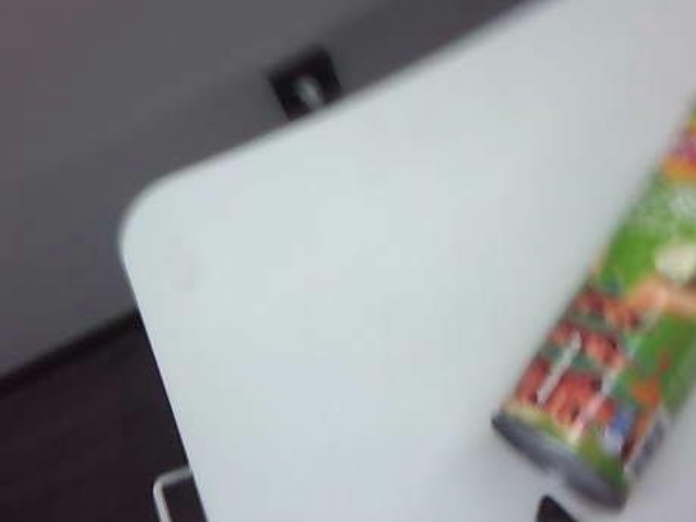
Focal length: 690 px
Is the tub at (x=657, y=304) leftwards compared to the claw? no
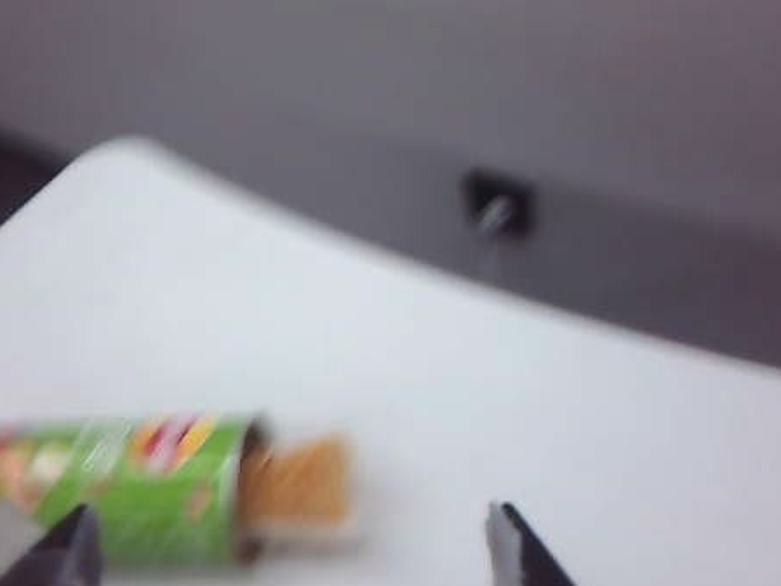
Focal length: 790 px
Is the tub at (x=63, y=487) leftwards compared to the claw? yes
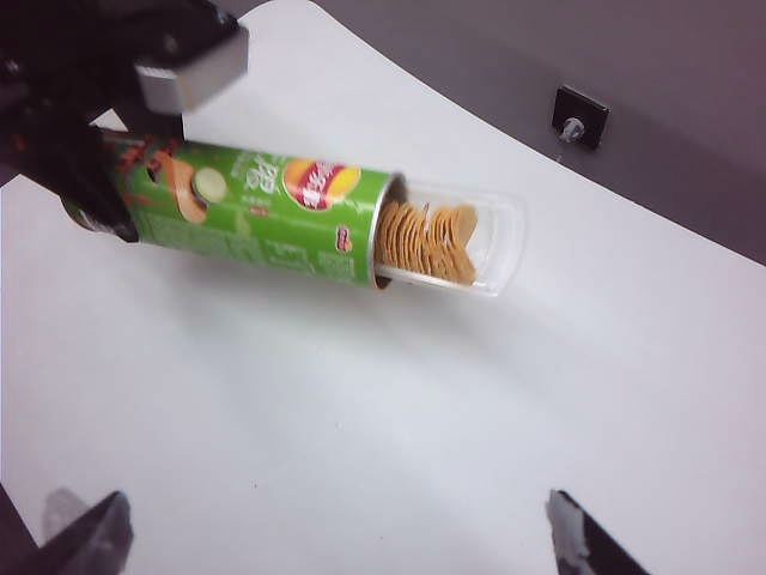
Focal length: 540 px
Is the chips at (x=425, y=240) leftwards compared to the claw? no
